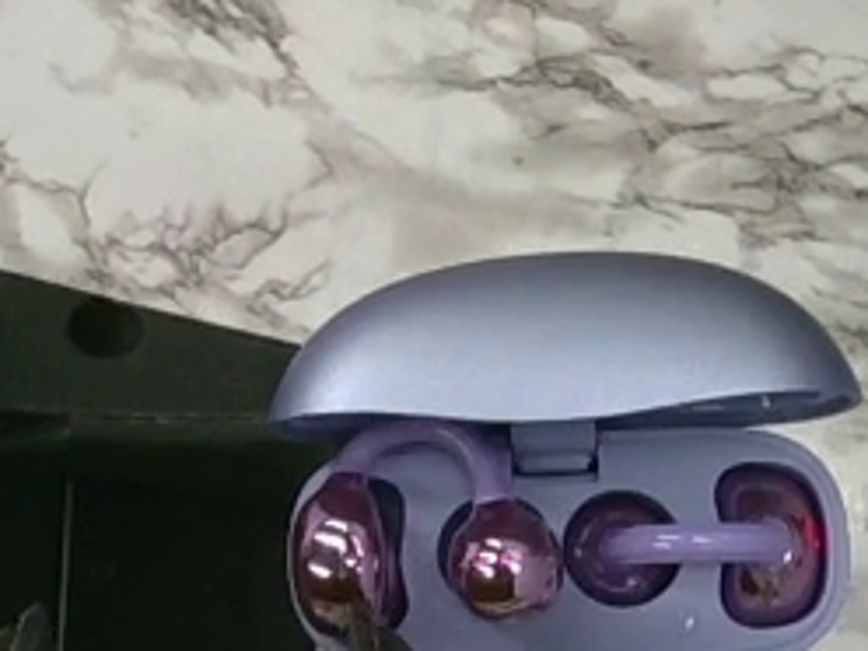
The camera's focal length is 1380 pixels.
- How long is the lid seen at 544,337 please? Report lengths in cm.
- 5.3 centimetres
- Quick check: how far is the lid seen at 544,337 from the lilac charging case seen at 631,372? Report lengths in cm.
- 0.9 centimetres
